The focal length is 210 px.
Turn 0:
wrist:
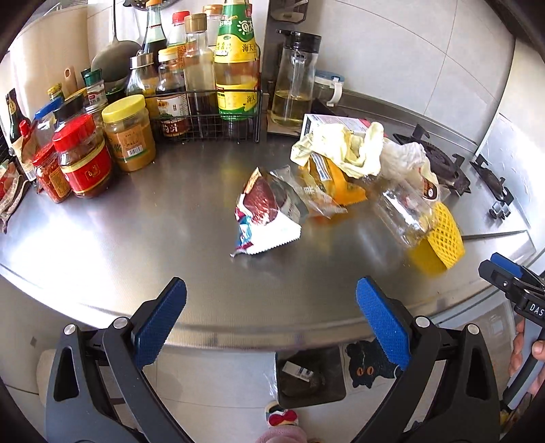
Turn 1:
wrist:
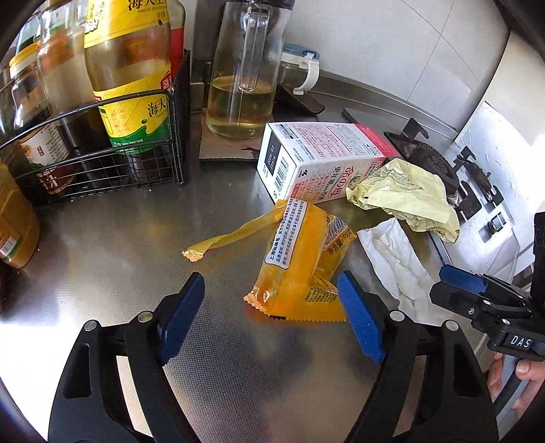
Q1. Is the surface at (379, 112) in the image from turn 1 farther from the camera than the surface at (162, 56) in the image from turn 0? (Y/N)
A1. Y

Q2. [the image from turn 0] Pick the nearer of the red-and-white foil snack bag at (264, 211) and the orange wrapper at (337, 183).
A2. red-and-white foil snack bag

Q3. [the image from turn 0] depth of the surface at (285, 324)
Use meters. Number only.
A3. 0.168

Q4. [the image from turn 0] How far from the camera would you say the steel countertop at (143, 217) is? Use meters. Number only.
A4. 0.222

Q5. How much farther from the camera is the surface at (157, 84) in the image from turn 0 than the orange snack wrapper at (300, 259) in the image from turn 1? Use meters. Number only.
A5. 0.118

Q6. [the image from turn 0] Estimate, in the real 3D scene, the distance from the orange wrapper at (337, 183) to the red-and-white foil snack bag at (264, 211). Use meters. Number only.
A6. 0.106

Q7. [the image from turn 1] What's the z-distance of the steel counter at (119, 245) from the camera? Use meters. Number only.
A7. 0.137

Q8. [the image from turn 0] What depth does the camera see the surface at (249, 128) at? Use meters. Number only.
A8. 0.328

